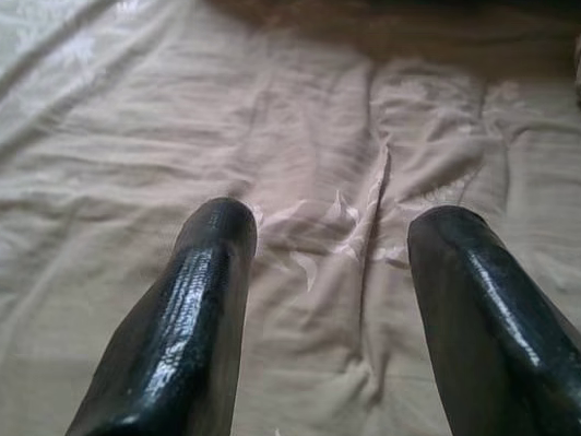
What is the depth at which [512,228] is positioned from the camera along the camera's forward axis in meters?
0.42

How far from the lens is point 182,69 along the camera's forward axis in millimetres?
530

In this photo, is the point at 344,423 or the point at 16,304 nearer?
the point at 344,423

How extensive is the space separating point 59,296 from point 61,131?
192 mm

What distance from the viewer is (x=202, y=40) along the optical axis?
563 mm

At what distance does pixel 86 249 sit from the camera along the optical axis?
387 mm

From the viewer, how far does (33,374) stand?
33.1 centimetres

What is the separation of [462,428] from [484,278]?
29 mm

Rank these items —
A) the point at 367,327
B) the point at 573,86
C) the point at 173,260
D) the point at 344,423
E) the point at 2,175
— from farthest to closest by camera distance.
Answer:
the point at 573,86 → the point at 2,175 → the point at 367,327 → the point at 344,423 → the point at 173,260

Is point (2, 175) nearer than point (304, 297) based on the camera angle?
No

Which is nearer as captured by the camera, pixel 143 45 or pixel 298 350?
pixel 298 350

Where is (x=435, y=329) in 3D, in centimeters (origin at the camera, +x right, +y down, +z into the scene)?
(3.0, 2.3, 9.0)

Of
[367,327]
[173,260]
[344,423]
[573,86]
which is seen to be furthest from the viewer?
[573,86]

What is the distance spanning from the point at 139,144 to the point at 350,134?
0.22m

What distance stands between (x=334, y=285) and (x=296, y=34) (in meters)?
0.37

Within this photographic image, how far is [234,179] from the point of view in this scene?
434 mm

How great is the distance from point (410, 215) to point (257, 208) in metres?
0.15

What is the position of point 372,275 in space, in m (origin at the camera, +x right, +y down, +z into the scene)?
(0.071, 0.050, 0.382)

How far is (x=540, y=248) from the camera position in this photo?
404mm

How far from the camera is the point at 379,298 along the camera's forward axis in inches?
14.59

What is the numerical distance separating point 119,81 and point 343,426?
436mm

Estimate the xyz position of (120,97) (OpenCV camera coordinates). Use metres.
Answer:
(-0.193, -0.136, 0.496)

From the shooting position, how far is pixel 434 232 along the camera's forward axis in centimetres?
9.1
